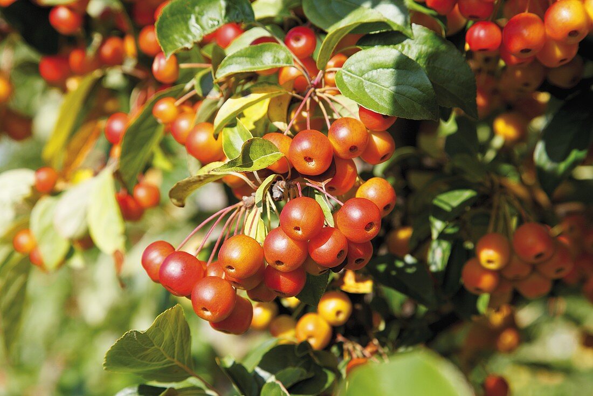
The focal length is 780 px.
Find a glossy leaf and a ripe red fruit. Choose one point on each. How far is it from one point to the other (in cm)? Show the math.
Glossy leaf: at (387, 83), depth: about 20.7 cm
Ripe red fruit: at (213, 299), depth: about 19.6 cm
Gap in the image plane: about 7.1 cm
Depth gap = 20.7 - 19.6 = 1.1 cm
Total distance = sqrt(gap in the image plane^2 + depth gap^2) = sqrt(7.1^2 + 1.1^2) = 7.2 cm
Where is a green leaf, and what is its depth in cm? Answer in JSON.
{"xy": [434, 65], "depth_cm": 21.9}
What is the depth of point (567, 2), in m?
0.217
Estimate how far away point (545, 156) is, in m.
0.268
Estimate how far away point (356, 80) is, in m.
0.209
